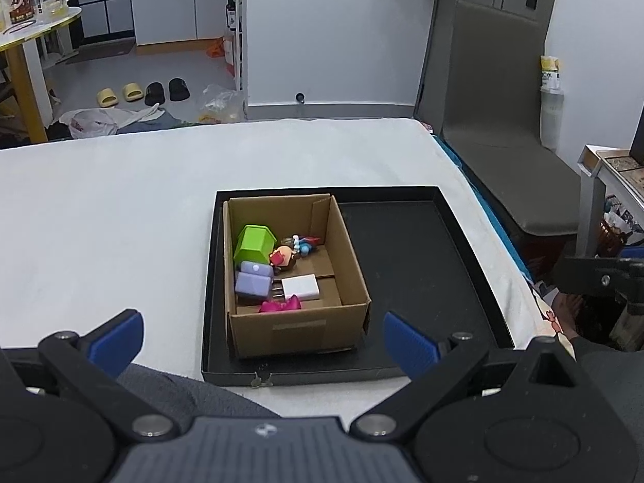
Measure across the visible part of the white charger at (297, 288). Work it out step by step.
True size: about 4.7 cm
Edge pixels: (283, 291), (318, 286)
Apparent size = sqrt((318 - 283)^2 + (291 - 286)^2) = 35 px
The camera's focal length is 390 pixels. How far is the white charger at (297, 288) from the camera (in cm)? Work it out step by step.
Depth = focal length * true size / apparent size = 390 * 4.7 / 35 = 52.4 cm
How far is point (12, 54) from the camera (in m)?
1.087
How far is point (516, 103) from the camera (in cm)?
96.4
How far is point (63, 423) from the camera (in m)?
0.053
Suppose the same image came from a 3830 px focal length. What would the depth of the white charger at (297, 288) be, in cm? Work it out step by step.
Depth = focal length * true size / apparent size = 3830 * 4.7 / 35 = 514.3 cm
